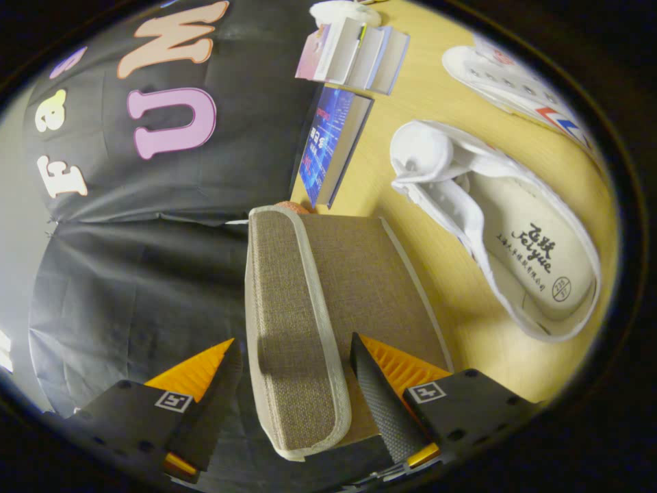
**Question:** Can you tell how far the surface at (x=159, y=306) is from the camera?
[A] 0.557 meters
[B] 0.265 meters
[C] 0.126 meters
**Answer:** [A]

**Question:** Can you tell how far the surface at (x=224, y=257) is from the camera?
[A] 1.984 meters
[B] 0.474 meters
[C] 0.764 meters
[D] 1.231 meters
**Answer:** [C]

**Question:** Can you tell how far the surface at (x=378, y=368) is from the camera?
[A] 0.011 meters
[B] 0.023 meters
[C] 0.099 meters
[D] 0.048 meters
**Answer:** [C]

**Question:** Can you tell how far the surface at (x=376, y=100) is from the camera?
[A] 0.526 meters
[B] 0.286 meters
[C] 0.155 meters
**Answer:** [B]

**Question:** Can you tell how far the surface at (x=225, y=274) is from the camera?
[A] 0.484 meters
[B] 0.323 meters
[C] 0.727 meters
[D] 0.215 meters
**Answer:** [C]

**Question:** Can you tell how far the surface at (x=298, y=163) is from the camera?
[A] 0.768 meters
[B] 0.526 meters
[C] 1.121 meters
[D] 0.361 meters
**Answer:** [A]

